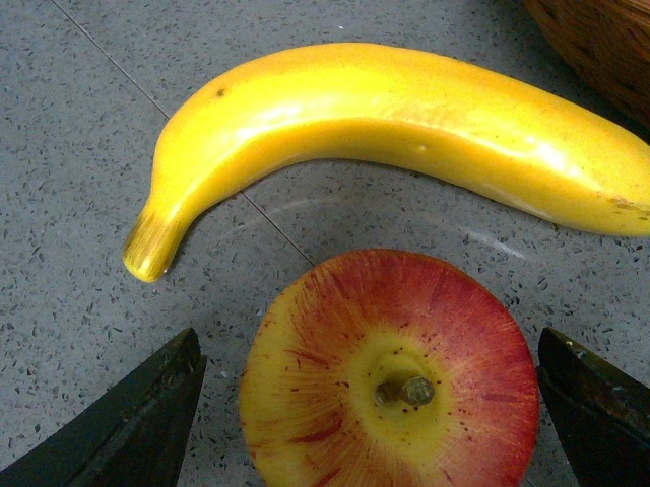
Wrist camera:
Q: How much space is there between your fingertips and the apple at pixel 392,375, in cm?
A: 1.8 cm in a straight line.
